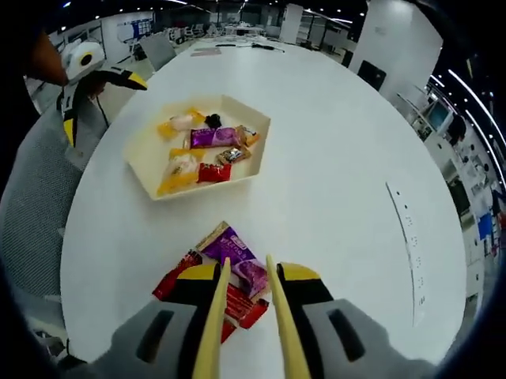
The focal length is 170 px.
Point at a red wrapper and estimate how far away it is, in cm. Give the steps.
Position in the image: (209, 173)
Edge pixels: (198, 172), (230, 172)
Size in the image = 230 - 198 = 32 px
Physical size: about 3.8 cm
Depth = focal length * physical size / size in the image = 170 * 3.8 / 32 = 20.2 cm
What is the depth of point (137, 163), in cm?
20.1
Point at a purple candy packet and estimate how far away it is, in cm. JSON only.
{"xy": [222, 245], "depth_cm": 15.7}
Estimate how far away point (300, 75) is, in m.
0.48
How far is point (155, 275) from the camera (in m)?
0.14
